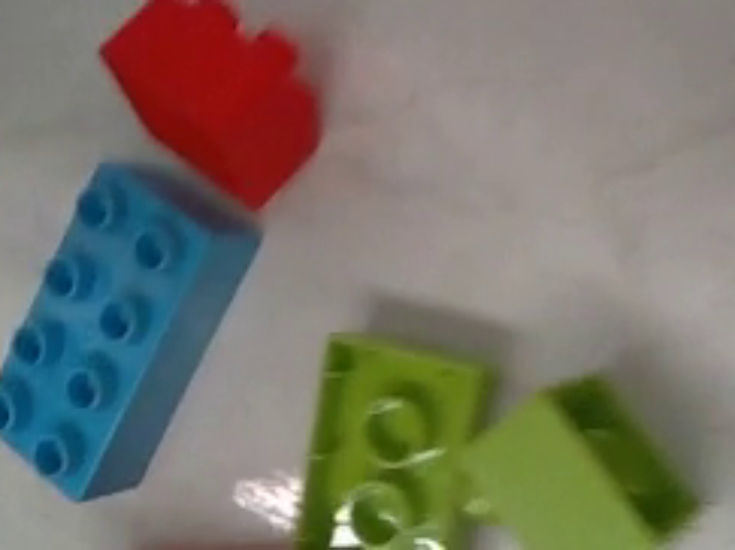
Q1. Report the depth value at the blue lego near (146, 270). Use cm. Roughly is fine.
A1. From the lens, the blue lego near (146, 270) is about 23 centimeters away.

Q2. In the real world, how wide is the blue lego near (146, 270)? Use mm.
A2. Width-wise, the blue lego near (146, 270) comes in at 36 millimeters.

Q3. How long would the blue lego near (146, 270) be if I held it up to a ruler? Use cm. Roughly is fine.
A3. Lengthwise, the blue lego near (146, 270) comes in at around 7 centimeters.

